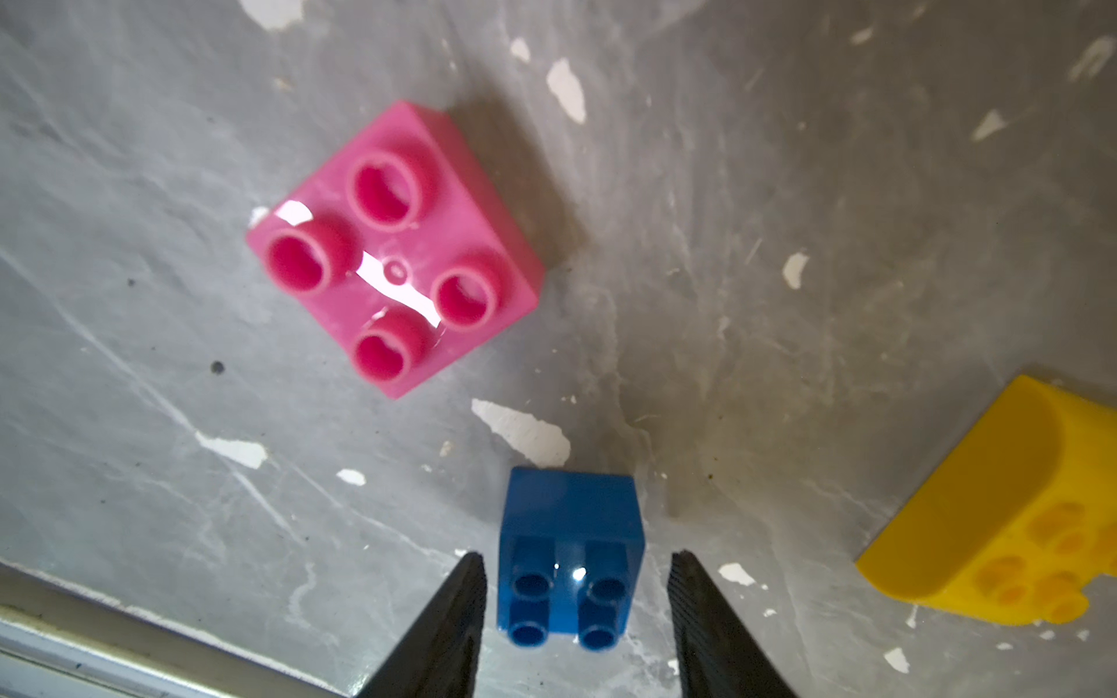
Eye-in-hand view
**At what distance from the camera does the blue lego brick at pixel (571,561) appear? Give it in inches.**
3.5 inches

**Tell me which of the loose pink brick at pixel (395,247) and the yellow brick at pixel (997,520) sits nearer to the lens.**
the loose pink brick

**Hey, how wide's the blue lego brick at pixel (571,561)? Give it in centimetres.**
3.2 centimetres

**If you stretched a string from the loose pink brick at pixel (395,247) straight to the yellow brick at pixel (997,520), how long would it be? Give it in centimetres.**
13.9 centimetres

